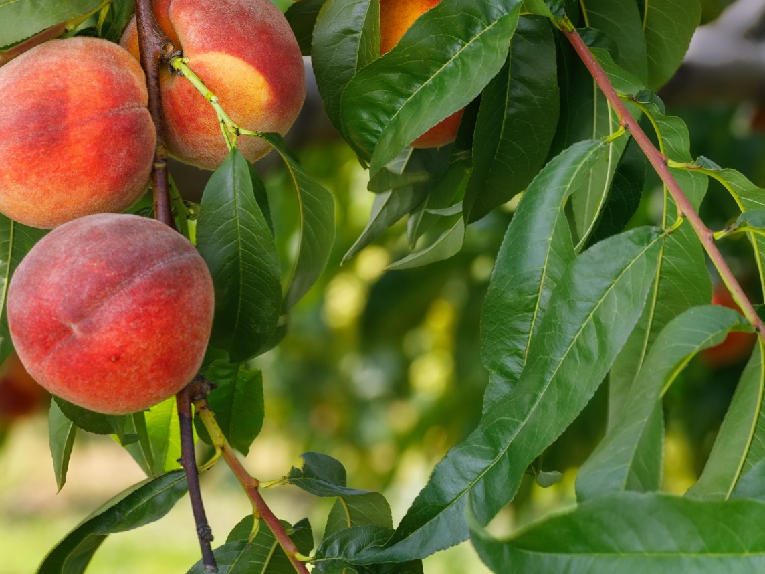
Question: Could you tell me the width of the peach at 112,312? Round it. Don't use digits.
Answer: seven centimetres

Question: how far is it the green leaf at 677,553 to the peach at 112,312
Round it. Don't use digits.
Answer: twenty-two centimetres

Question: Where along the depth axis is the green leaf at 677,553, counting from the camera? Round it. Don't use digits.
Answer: sixty centimetres

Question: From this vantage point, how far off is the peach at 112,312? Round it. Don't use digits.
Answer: sixty-nine centimetres

